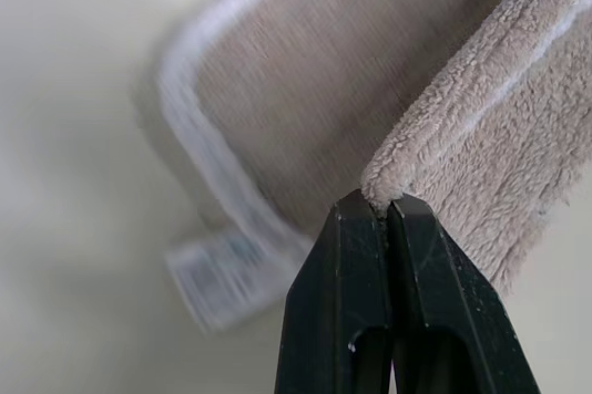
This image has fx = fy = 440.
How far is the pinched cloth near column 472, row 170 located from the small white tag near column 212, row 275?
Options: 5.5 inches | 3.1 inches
3.1 inches
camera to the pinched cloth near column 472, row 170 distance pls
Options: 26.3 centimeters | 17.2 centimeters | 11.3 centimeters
11.3 centimeters
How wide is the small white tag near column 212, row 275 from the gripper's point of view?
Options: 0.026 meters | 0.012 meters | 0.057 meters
0.026 meters
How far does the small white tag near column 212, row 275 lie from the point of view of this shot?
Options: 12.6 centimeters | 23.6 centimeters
12.6 centimeters
